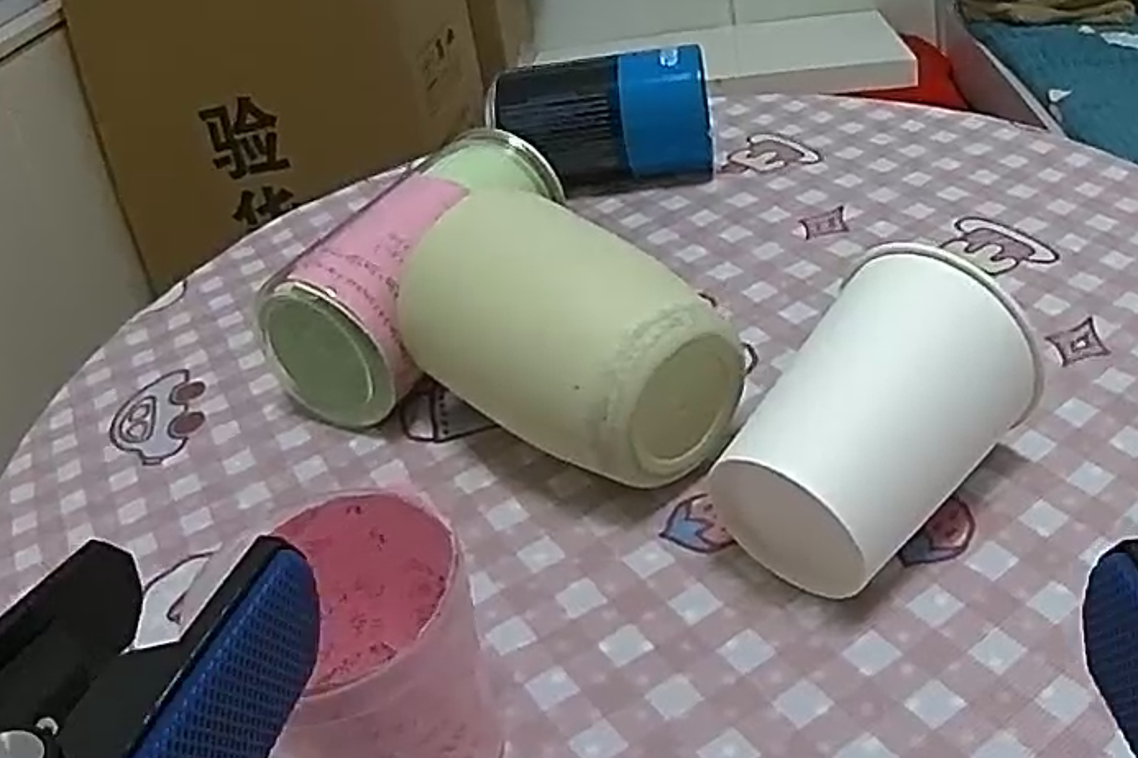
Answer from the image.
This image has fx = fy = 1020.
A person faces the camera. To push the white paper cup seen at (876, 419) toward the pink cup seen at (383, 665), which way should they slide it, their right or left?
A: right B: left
A
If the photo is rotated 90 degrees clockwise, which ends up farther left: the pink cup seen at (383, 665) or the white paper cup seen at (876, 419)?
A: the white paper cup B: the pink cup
B
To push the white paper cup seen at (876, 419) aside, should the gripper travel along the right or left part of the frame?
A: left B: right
B
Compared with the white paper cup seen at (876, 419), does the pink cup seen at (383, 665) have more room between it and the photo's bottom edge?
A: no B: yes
A
